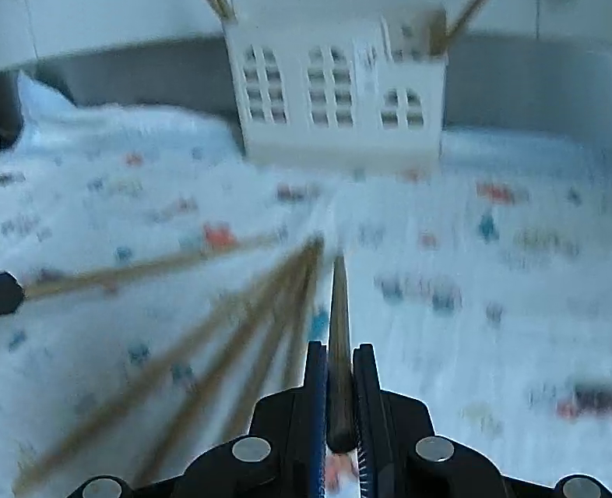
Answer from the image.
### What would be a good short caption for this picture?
Gripper holding a wooden stick over patterned cloth

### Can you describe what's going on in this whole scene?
A dark gripper holds a thin wooden stick above a pale cloth printed with small colourful patterns. More sticks lie on the cloth to the left, fanning out from near a common point. Behind them stands a white container with window-like cutouts and a few sticks poking out of it.

### Quick one: the point at (406,47) or the point at (443,326), which is farther out from the camera?
the point at (406,47)

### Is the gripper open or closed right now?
It is closed around a thin wooden stick.

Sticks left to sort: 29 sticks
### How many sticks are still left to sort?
There are 29 sticks left to sort.

